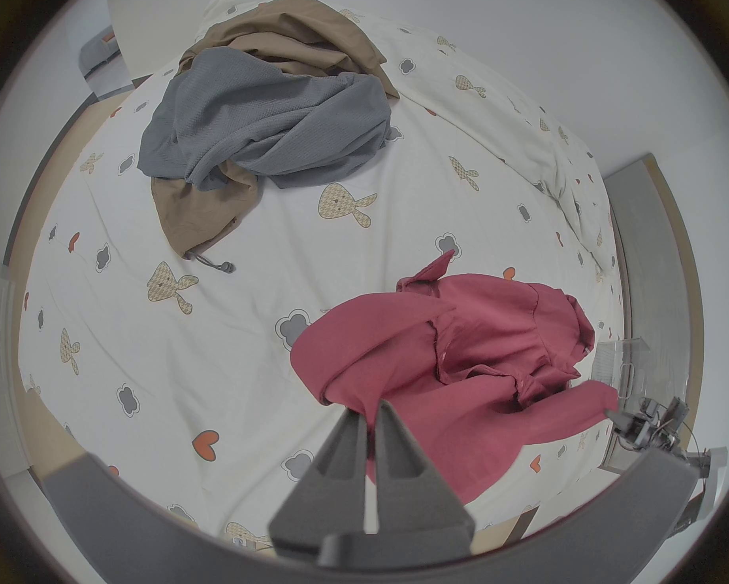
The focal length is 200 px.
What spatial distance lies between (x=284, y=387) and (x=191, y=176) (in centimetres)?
25.9

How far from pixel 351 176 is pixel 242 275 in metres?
0.20

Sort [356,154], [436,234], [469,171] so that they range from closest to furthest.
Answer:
[356,154], [436,234], [469,171]

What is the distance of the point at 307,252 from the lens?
0.25 meters

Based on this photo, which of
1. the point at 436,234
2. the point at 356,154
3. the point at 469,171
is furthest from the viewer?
the point at 469,171

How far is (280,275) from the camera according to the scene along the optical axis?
0.23 m

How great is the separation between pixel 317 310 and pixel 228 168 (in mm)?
195

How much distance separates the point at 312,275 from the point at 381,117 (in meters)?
0.23

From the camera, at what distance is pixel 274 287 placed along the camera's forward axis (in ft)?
0.75

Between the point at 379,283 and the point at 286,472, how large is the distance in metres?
0.27

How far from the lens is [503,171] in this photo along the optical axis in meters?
0.38

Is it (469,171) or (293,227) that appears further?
(469,171)

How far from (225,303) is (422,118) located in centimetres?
50.0

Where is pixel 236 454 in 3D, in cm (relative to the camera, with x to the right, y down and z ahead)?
(-15.5, 19.4, 18.1)

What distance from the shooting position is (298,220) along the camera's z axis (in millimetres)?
250

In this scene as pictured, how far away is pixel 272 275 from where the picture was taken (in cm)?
23.1

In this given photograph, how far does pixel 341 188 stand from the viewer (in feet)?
0.89

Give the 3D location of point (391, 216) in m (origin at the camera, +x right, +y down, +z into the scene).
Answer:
(0.038, -0.107, 0.279)

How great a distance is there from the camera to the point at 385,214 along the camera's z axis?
27.5 cm

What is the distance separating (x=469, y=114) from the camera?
35.1cm

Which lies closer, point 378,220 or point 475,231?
point 378,220

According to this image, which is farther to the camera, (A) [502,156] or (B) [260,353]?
(A) [502,156]

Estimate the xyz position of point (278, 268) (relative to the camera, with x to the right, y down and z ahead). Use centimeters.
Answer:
(-10.3, -2.8, 23.4)
